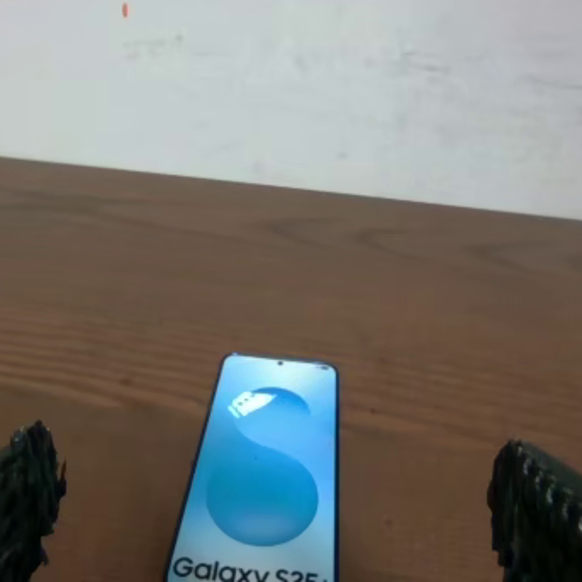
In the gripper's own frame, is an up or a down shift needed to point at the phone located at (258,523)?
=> Down.
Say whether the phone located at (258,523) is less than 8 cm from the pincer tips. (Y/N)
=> N.
